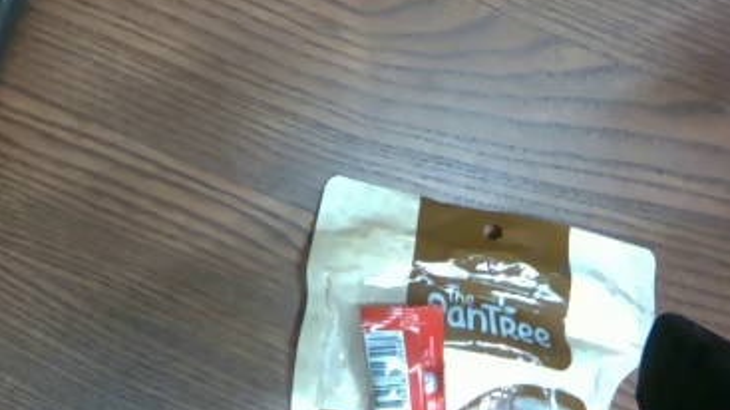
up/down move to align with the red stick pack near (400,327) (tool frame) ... 116 mm down
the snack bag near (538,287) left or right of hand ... right
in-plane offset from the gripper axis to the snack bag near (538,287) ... 108 mm right; 113 mm down
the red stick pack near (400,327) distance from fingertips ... 178 mm
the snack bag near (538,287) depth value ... 277 mm
